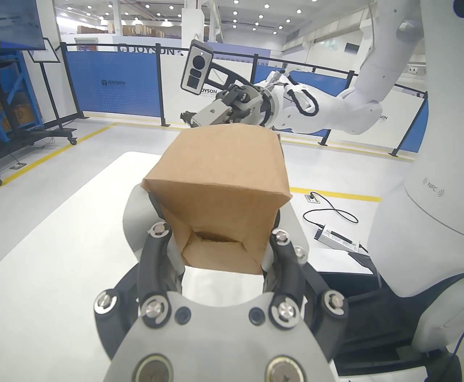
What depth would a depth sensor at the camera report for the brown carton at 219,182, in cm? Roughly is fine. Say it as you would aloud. Nine centimetres
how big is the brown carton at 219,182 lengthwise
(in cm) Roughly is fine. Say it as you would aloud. Eleven centimetres
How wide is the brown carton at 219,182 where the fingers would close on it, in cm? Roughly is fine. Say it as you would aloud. Eight centimetres
